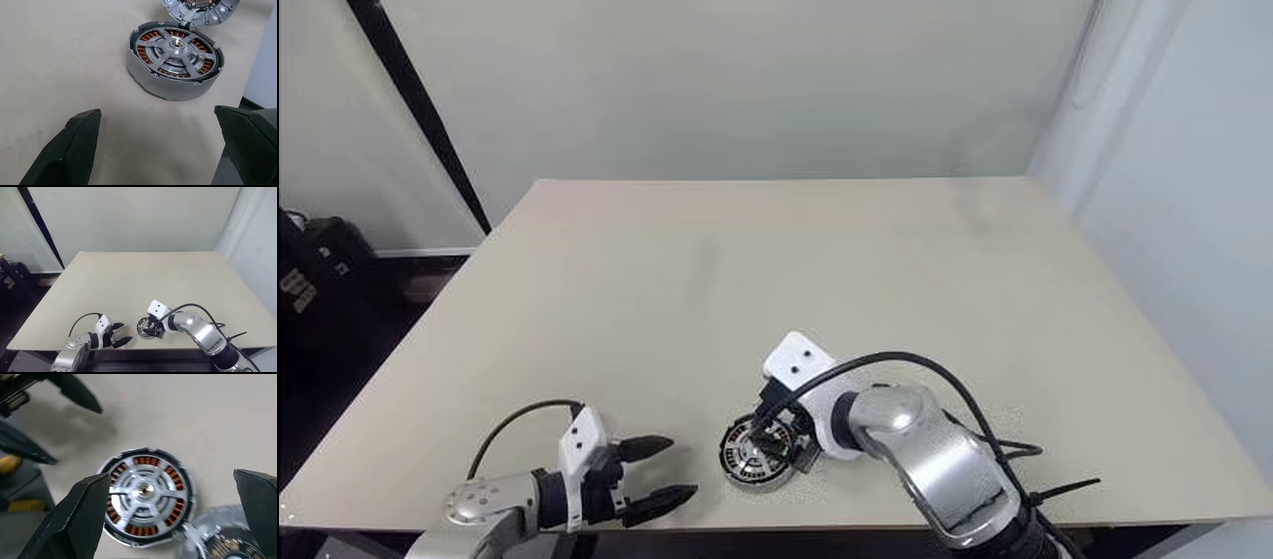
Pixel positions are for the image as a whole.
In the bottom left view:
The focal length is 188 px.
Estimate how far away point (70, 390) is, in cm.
19.5
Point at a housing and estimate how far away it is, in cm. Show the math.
Location: (146, 497)
Opposite edges: (142, 448), (154, 544)
Span in pixels = √((154 − 142)² + (544 − 448)²) = 97 px
True span ≈ 9.3 cm
Depth = focal length × true span ÷ span in pixels = 188 × 9.3 ÷ 97 = 18.0 cm
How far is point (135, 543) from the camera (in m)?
0.16
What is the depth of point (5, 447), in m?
0.15
